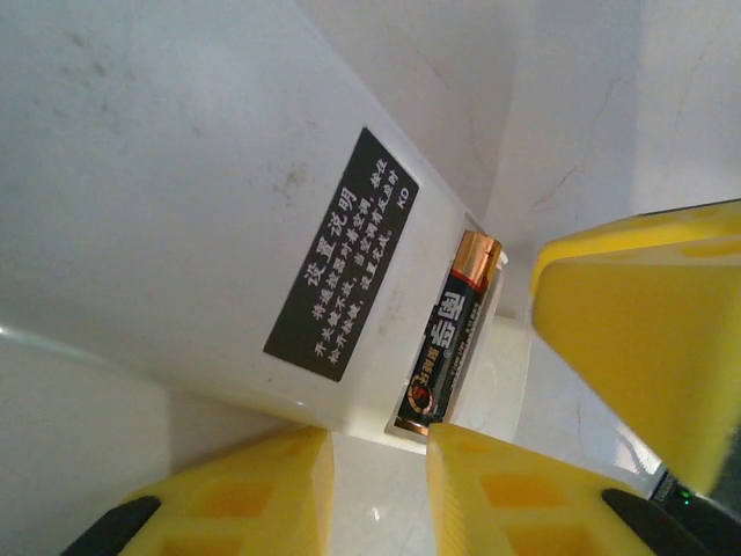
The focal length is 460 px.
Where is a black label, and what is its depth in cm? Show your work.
Position in the image: (342, 255)
Edges: (300, 366), (394, 159)
Size in the image = √((394 - 300)² + (366 - 159)²) = 227 px
Actual size ≈ 3.7 cm
Distance from the camera = focal length × actual size / size in the image = 460 × 3.7 / 227 = 7.5 cm
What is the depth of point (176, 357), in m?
0.055
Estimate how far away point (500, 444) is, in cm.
7.9
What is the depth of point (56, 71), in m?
0.044
